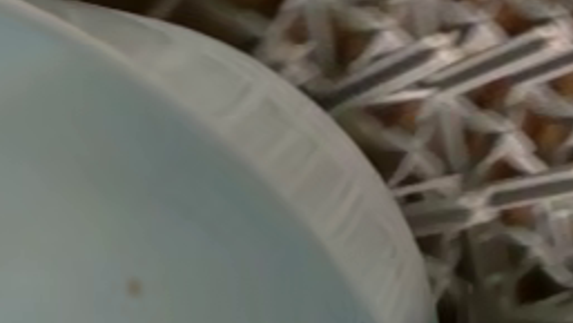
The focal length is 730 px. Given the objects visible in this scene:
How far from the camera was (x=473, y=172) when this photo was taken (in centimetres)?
32.0

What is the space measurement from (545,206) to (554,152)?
2.8 cm

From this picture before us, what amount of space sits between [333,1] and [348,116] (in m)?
0.050

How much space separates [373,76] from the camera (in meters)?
0.306

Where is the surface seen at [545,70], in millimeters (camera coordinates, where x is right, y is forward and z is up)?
(126, 336, 44)

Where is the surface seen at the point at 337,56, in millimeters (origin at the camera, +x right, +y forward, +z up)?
(22, 305, 44)

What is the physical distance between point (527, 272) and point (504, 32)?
11.6 centimetres

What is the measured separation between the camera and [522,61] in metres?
0.324

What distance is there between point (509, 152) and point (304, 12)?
0.376ft

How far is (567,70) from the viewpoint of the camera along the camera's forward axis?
0.341 meters

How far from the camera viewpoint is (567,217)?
1.098 feet

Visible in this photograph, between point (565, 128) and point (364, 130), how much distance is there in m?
0.115

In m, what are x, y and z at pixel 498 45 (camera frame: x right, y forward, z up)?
(0.099, 0.328, 0.054)

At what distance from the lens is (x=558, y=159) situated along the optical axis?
0.339 m

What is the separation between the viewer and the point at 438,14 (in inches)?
12.79

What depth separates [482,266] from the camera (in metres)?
0.314

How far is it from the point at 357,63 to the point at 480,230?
0.303 feet

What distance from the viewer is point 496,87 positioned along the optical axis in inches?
13.17
